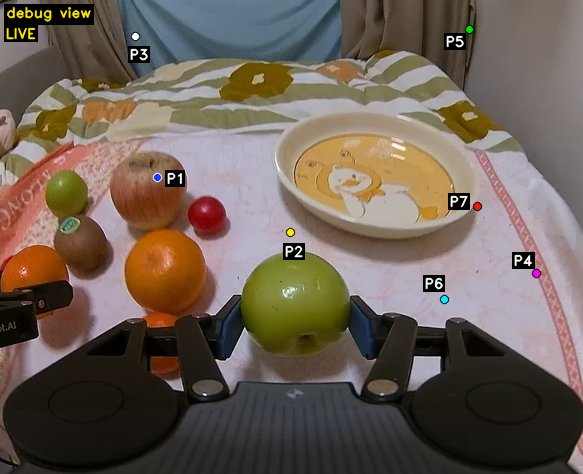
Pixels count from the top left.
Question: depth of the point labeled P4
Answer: It's 0.199 metres away.

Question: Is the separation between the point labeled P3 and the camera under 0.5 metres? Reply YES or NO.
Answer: NO

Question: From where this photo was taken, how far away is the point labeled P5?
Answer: 0.928 metres from the camera.

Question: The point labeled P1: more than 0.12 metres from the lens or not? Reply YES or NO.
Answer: YES

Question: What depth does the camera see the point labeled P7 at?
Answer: 0.258 metres.

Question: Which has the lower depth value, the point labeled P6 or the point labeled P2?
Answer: the point labeled P6

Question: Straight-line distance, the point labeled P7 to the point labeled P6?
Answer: ~0.126 metres

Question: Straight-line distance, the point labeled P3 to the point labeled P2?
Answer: My estimate is 1.661 metres.

